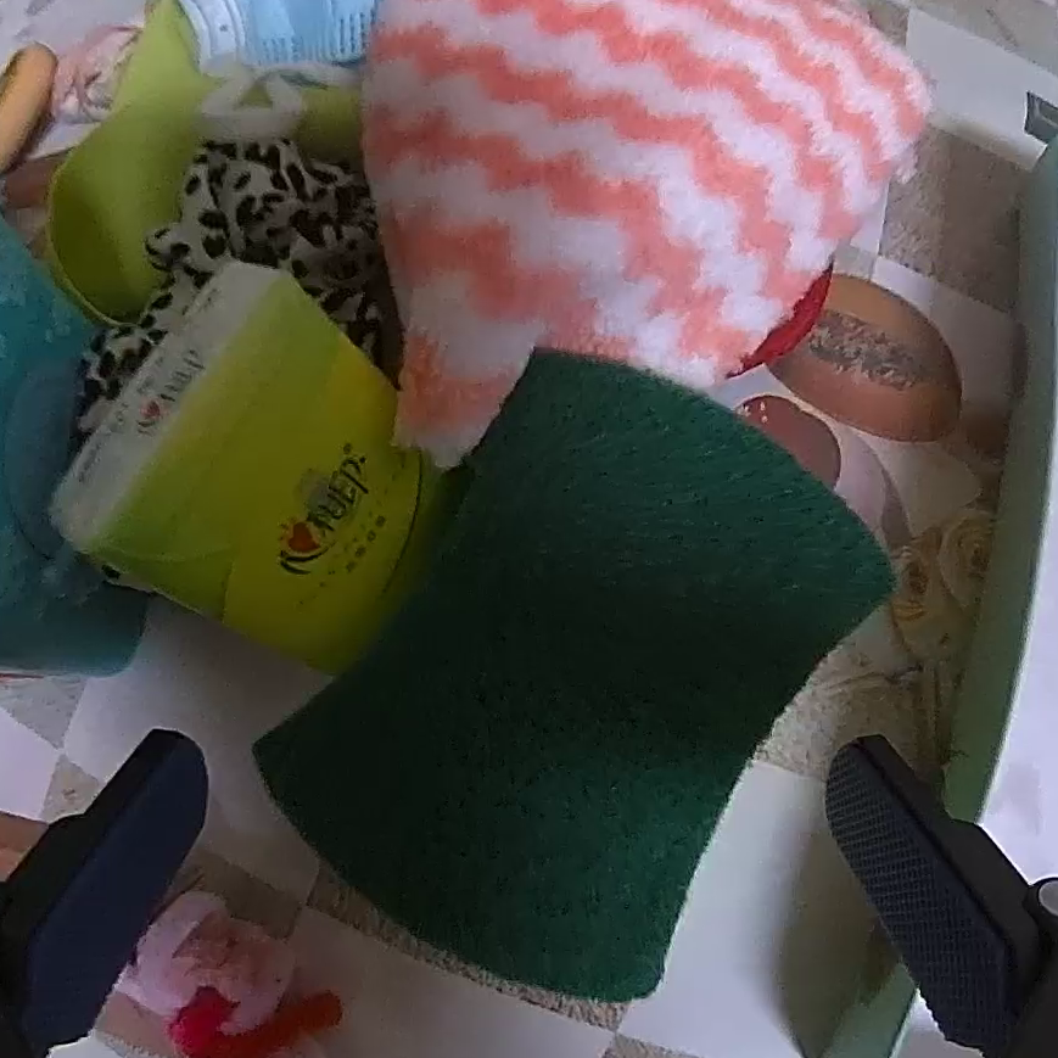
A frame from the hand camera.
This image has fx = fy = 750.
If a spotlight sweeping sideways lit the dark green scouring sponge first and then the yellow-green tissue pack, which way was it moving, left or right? left
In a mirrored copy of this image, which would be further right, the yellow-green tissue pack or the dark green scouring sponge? the yellow-green tissue pack
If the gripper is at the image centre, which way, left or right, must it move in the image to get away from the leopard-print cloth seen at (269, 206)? right
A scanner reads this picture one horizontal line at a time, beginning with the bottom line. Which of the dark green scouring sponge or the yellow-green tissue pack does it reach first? the dark green scouring sponge
